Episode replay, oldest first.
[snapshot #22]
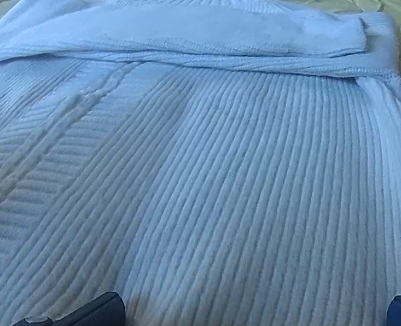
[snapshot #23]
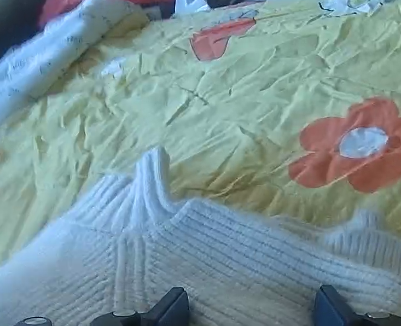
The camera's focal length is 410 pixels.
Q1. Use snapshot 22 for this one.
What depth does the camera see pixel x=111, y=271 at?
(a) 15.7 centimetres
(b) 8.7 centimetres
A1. a

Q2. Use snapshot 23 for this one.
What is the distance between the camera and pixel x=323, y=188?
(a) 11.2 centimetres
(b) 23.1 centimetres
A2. b

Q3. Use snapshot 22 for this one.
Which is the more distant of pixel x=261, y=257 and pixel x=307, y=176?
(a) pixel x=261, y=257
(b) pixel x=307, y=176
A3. b

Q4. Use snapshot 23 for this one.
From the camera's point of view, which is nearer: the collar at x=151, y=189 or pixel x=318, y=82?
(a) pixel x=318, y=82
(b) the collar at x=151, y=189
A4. b

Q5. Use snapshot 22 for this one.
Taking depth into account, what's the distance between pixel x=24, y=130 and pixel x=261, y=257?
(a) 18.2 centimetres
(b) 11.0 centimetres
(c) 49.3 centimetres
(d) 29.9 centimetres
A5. a

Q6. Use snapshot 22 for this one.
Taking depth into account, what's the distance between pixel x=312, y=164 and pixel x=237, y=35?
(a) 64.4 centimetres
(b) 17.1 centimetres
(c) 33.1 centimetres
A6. b

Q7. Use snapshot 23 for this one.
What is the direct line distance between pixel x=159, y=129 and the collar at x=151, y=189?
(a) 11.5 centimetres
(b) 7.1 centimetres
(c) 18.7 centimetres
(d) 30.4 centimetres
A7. c

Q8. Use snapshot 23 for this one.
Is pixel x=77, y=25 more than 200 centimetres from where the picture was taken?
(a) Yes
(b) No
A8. b

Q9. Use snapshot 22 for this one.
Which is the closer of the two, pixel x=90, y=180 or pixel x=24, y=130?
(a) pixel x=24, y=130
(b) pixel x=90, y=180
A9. b

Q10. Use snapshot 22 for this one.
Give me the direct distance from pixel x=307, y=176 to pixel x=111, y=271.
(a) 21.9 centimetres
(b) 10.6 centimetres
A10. b

